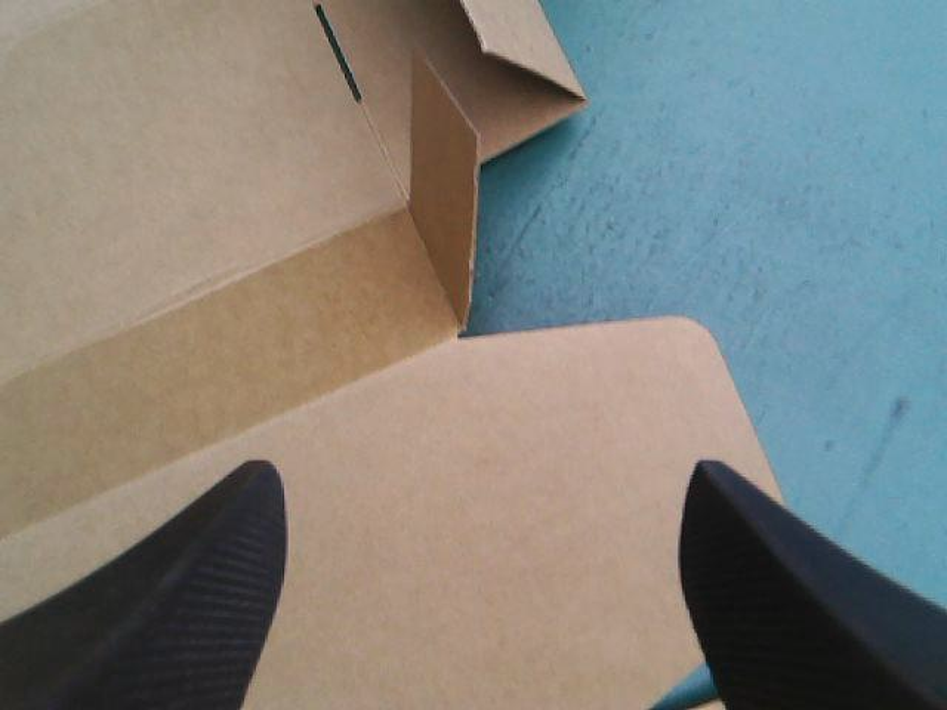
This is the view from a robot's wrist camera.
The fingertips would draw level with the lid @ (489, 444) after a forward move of 0.205 m.
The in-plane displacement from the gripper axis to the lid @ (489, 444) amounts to 0.006 m right and 0.107 m down.
